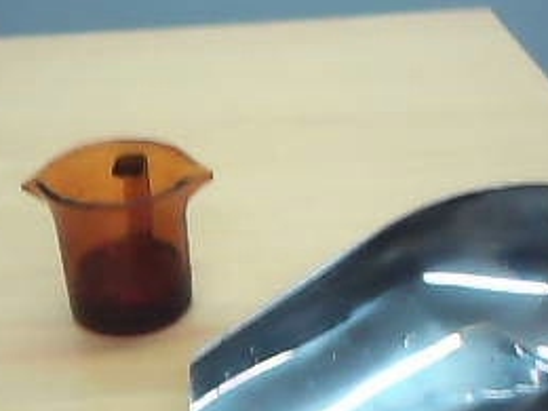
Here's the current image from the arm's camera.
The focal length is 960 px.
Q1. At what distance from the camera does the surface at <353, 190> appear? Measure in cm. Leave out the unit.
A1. 47.5

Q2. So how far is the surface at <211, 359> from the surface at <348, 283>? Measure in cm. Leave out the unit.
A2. 5.8

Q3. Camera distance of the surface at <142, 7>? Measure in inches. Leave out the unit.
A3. 65.2

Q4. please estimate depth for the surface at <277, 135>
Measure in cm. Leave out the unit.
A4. 53.6

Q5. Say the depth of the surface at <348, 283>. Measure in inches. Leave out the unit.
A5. 13.5

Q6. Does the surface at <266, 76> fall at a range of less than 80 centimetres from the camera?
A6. Yes.

